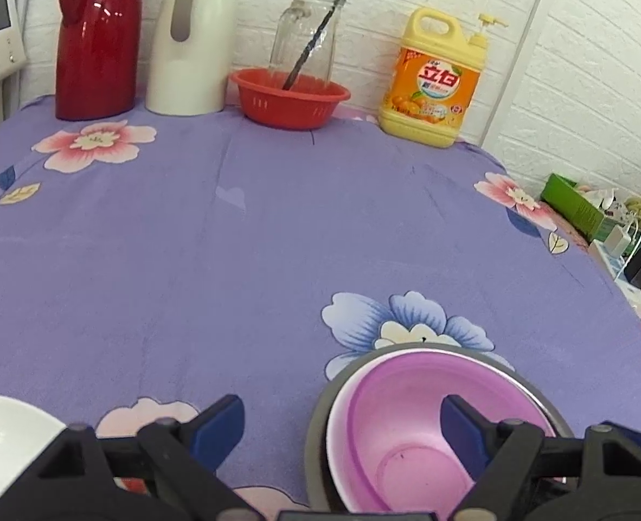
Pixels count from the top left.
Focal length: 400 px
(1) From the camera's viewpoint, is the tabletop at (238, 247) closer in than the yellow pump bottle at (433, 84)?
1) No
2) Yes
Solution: 2
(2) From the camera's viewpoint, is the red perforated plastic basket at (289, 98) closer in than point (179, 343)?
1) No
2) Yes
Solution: 1
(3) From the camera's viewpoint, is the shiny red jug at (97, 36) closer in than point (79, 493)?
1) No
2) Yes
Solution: 1
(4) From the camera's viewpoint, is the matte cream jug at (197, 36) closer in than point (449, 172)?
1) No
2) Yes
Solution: 2
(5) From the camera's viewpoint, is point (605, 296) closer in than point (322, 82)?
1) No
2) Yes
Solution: 2
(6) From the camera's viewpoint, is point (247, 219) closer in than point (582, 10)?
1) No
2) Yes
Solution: 2
